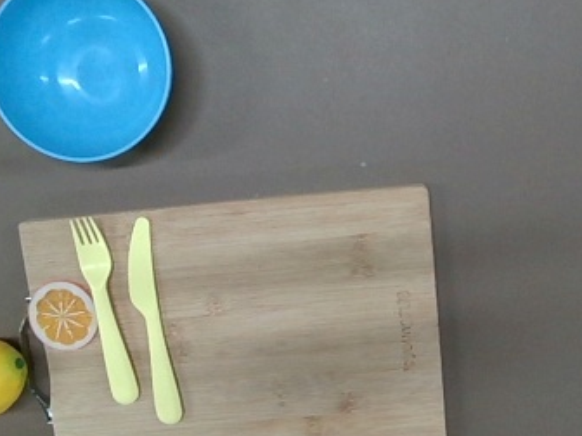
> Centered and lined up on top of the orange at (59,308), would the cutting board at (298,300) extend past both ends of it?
yes
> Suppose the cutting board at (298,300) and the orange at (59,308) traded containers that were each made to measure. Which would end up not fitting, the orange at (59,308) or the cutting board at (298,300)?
the cutting board
